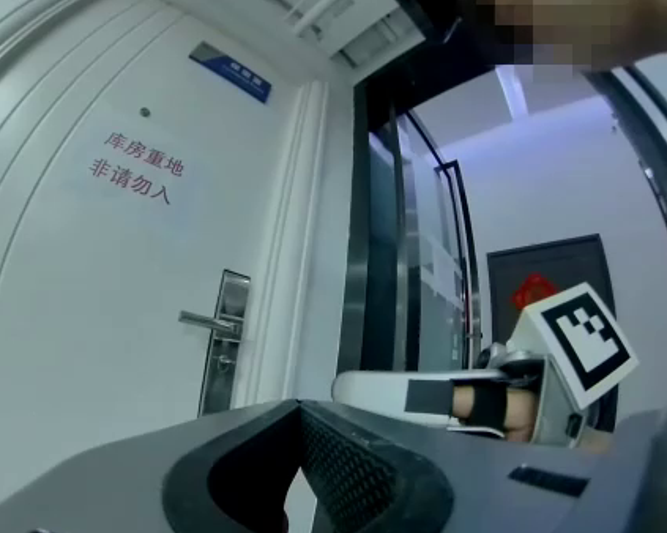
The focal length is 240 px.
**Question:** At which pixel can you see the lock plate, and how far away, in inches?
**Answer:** [227, 341], 18.2 inches

